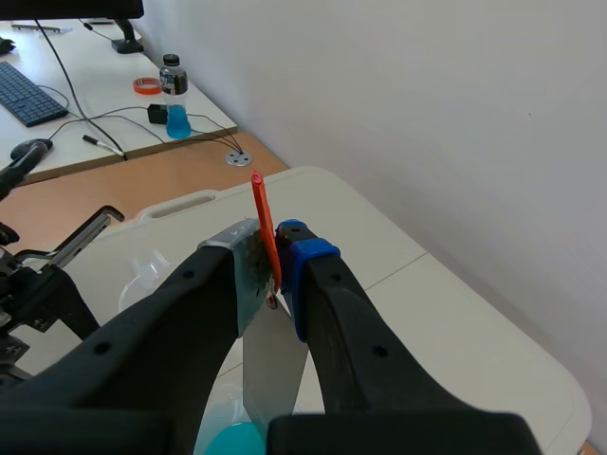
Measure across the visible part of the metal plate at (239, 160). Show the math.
Physical size ≈ 7.7 cm
Edges: (225, 158), (252, 158)
Size in the image = 252 − 225 = 27 px
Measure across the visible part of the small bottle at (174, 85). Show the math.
Physical size ≈ 22.7 cm
Edges: (171, 54), (179, 138)
Size in the image = √((179 − 171)² + (138 − 54)²) = 84 px
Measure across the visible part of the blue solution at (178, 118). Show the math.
Physical size ≈ 9.2 cm
Edges: (178, 105), (178, 138)
Size in the image = 138 − 105 = 33 px
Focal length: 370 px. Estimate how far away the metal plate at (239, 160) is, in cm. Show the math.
Distance = focal length × physical size / size in the image = 370 × 7.7 / 27 = 105.5 cm
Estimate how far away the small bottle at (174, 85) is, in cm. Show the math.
Distance = focal length × physical size / size in the image = 370 × 22.7 / 84 = 100.0 cm
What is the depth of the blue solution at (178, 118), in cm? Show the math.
Distance = focal length × physical size / size in the image = 370 × 9.2 / 33 = 103.2 cm
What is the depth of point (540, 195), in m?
0.552
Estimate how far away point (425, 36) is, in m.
0.607
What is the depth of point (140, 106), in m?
1.151
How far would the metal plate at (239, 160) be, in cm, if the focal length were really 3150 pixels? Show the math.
Distance = focal length × physical size / size in the image = 3150 × 7.7 / 27 = 898.3 cm
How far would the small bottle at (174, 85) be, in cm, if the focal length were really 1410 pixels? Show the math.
Distance = focal length × physical size / size in the image = 1410 × 22.7 / 84 = 381.0 cm
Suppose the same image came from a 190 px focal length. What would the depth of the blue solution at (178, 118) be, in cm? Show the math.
Distance = focal length × physical size / size in the image = 190 × 9.2 / 33 = 53.0 cm
